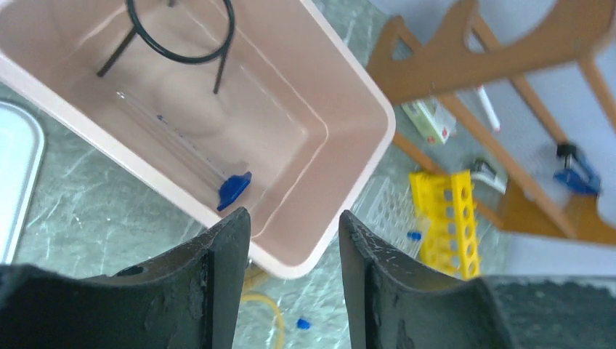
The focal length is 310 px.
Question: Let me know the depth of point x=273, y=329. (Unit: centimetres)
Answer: around 42.6 cm

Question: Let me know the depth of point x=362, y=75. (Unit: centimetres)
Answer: around 31.7 cm

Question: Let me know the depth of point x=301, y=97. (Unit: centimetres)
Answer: around 39.8 cm

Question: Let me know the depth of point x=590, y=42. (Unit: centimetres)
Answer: around 24.3 cm

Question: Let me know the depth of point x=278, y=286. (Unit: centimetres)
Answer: around 43.0 cm

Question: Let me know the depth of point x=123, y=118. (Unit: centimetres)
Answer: around 33.0 cm

